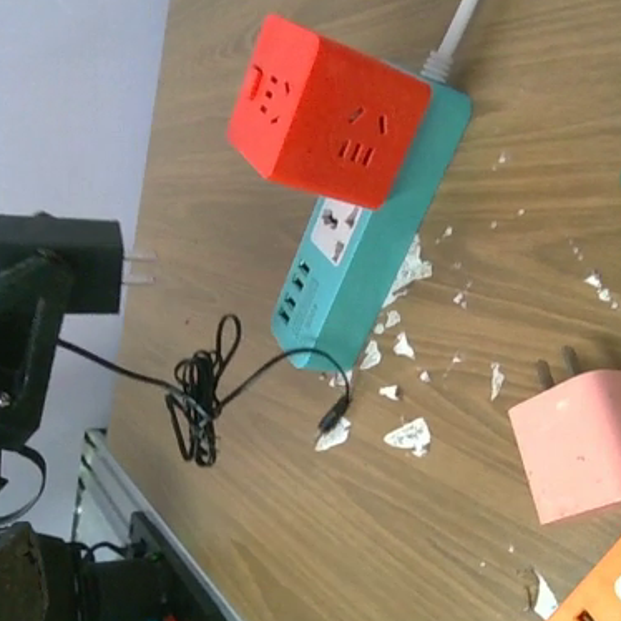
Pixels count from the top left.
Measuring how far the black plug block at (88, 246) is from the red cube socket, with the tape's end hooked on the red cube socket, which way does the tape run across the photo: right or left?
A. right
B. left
B
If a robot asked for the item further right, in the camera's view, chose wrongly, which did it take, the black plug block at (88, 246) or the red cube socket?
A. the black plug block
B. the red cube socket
A
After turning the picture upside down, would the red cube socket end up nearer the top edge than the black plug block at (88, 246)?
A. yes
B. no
B
